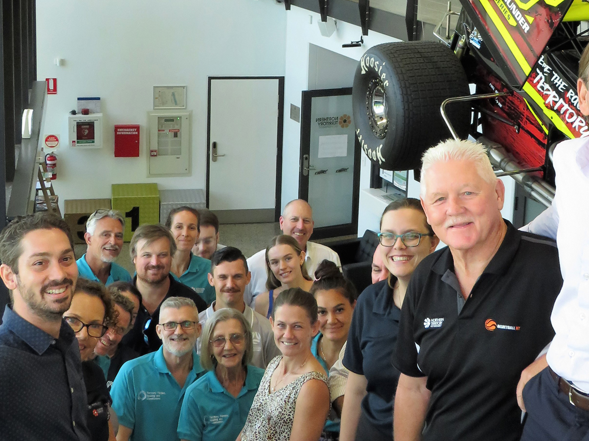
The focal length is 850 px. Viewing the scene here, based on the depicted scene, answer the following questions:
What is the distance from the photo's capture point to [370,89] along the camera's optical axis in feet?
16.3

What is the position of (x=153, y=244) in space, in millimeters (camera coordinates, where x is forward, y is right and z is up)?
(4938, -809, -138)

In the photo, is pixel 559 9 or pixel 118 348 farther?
pixel 118 348

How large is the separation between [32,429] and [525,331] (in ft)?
5.00

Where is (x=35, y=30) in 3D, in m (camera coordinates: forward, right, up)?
(11.63, -3.52, 2.58)

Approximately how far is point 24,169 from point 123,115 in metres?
6.01

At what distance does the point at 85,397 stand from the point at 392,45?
276 centimetres

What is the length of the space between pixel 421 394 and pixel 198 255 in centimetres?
388

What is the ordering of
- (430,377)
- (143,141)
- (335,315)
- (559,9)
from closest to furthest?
(430,377) < (559,9) < (335,315) < (143,141)

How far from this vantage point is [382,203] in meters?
10.4

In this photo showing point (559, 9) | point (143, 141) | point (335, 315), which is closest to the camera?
point (559, 9)

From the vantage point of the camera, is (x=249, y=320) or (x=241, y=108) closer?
(x=249, y=320)

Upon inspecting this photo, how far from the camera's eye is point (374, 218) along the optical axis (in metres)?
10.8

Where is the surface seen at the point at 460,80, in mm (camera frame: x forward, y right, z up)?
(4626, 919, 779)

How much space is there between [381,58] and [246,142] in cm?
862

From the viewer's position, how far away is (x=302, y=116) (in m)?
12.0

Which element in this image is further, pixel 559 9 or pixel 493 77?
pixel 493 77

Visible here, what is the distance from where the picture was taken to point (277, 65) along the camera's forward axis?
1302 centimetres

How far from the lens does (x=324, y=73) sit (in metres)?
12.2

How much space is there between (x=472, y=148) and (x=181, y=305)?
6.66 ft

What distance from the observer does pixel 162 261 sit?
497 centimetres

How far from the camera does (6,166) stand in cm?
580

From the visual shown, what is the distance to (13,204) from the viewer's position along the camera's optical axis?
5574mm
